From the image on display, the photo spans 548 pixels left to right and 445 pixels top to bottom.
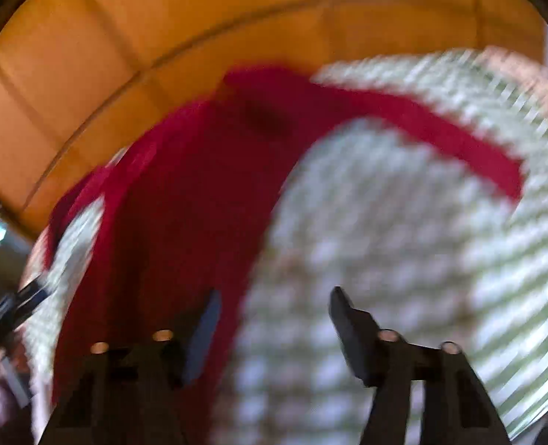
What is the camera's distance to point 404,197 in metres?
0.14

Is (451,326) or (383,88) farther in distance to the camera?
(383,88)

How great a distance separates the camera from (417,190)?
5.61 inches

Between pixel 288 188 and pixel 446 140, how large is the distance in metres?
0.15

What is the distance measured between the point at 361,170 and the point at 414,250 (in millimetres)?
76

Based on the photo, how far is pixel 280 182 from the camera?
18.6 centimetres

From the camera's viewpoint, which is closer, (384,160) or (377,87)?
(384,160)

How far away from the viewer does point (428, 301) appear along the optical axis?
104 mm

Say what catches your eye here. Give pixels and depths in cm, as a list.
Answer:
- bedcover [405,247]: 12.6 cm

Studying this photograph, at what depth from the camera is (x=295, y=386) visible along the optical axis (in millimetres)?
104

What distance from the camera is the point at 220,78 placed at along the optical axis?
0.41 metres

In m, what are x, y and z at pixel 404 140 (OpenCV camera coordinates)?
(0.114, -0.073, 0.169)

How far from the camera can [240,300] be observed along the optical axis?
14.4 centimetres

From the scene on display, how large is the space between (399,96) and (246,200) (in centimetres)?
20.4

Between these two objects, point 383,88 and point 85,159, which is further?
point 85,159

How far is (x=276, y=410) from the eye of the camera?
9.9 cm

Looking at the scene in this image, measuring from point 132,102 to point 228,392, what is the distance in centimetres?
59.5

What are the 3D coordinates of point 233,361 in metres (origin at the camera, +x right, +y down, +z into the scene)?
(-0.026, 0.087, 0.123)
